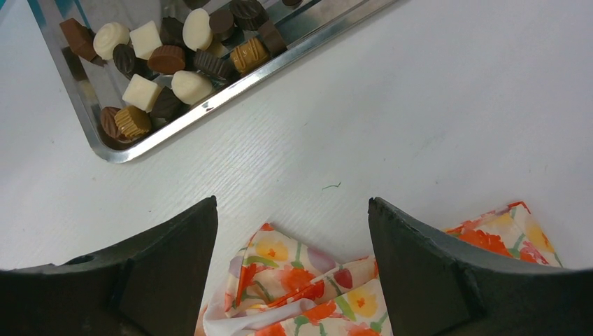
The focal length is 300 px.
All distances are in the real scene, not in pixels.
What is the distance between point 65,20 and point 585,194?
49.9 cm

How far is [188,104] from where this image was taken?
0.911ft

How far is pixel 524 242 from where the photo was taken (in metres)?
0.21

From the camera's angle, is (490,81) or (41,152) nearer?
(490,81)

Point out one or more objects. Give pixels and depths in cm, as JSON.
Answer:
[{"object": "floral cloth", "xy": [308, 280], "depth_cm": 24.0}, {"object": "chocolate", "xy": [168, 59], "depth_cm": 27.1}]

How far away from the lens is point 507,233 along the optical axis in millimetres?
216

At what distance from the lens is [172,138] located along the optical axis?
286mm

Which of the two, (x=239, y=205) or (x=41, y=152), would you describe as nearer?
(x=239, y=205)

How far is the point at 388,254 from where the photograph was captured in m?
0.12

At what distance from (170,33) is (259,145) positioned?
5.06 inches

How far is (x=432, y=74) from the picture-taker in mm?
250

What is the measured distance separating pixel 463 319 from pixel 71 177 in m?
0.35

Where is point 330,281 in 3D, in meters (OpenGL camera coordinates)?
(0.027, -0.087, -0.233)

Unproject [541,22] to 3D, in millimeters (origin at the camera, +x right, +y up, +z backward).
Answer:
(197, 117, -239)

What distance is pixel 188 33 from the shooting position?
0.27m

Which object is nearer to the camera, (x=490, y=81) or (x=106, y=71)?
(x=490, y=81)

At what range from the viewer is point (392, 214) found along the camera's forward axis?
0.12 meters

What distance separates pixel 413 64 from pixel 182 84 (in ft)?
0.66
